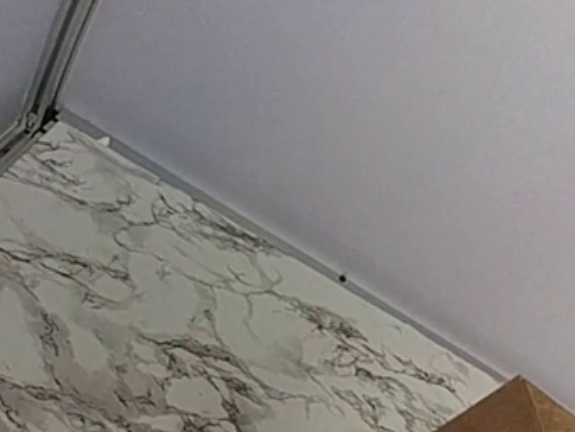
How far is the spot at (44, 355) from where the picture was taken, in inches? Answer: I'd say 16.5 inches.
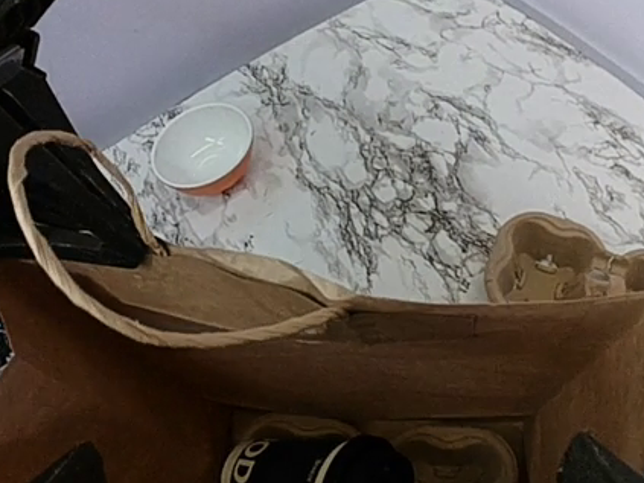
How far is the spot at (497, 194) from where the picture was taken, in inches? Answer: I'd say 20.4 inches.
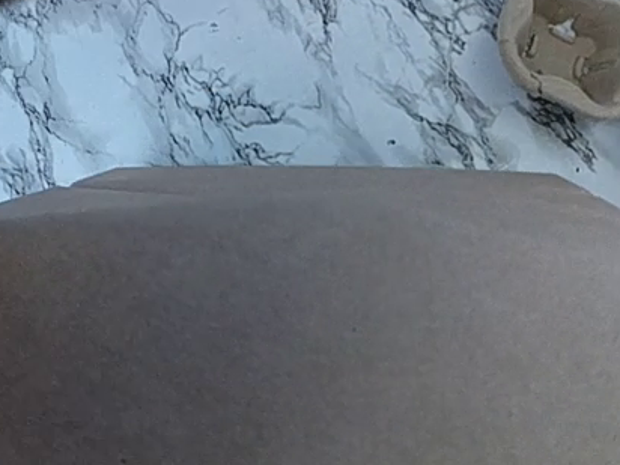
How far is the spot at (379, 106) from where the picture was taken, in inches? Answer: I'd say 12.8 inches.
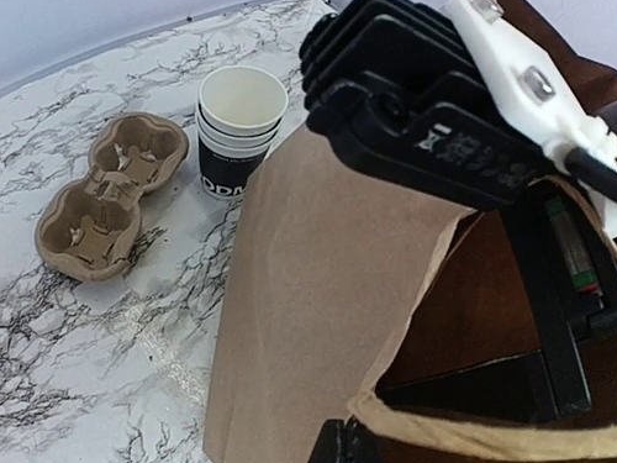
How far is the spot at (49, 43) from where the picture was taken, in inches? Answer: I'd say 19.5 inches.
